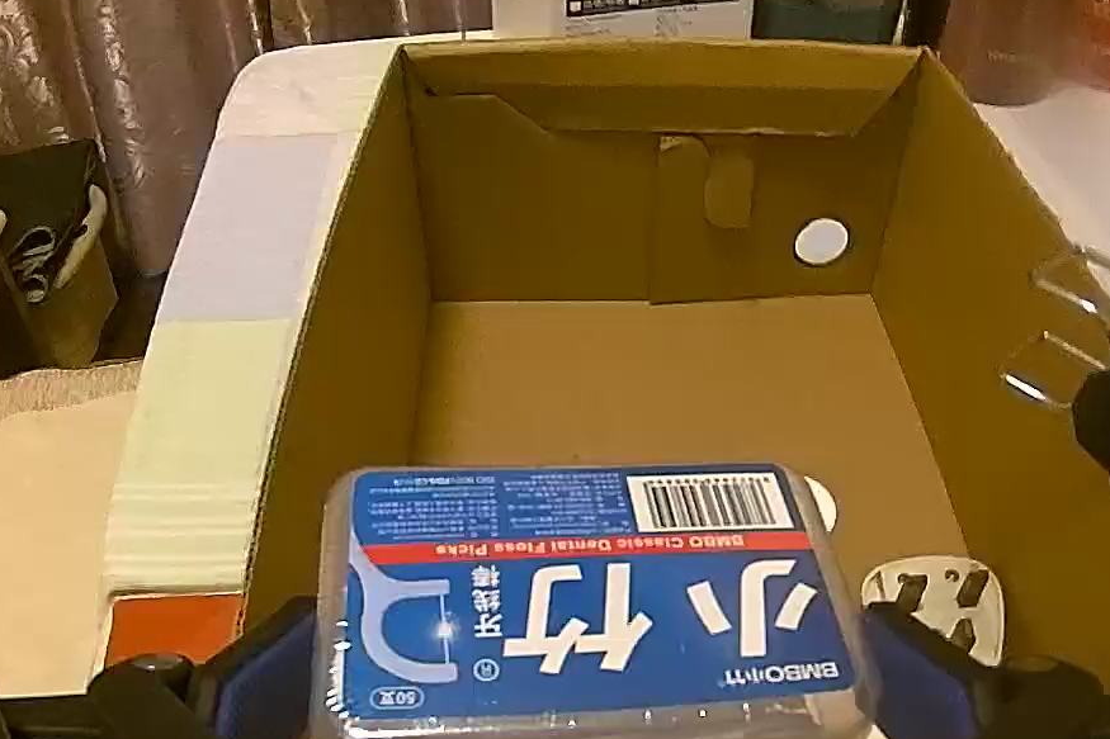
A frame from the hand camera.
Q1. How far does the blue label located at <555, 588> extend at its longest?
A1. 7.2 cm.

